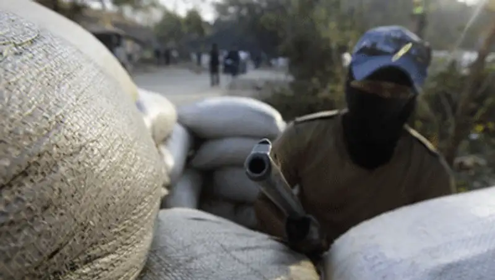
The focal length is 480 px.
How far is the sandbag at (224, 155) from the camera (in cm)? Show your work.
Edge pixels: (190, 164), (259, 139)
True size: about 36.3 cm
Size in the image = sqrt((259 - 190)^2 + (164 - 139)^2) = 73 px
Depth = focal length * true size / size in the image = 480 * 36.3 / 73 = 238.7 cm
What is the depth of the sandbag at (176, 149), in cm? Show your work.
Edge pixels: (185, 128), (168, 183)
True size: about 25.9 cm
Size in the image = sqrt((185 - 168)^2 + (183 - 128)^2) = 58 px
Depth = focal length * true size / size in the image = 480 * 25.9 / 58 = 214.3 cm
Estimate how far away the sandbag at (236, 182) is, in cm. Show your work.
Edge pixels: (213, 187), (258, 187)
True size: about 22.8 cm
Size in the image = 258 - 213 = 45 px
Depth = focal length * true size / size in the image = 480 * 22.8 / 45 = 243.2 cm
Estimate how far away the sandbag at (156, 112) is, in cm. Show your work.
Edge pixels: (137, 87), (162, 142)
True size: about 24.5 cm
Size in the image = sqrt((162 - 137)^2 + (142 - 87)^2) = 60 px
Depth = focal length * true size / size in the image = 480 * 24.5 / 60 = 196.0 cm
